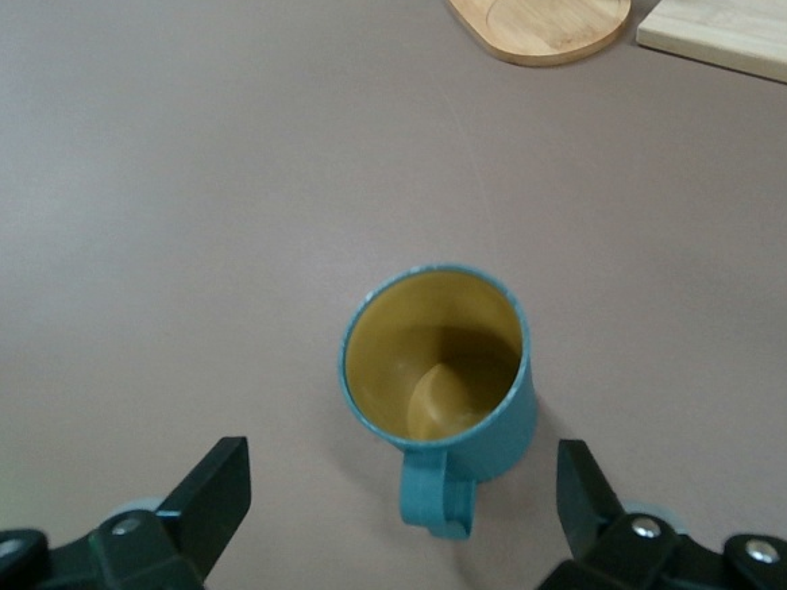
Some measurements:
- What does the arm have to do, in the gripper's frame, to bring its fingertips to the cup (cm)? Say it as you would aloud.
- Right one centimetre, then up one centimetre, then forward thirteen centimetres.
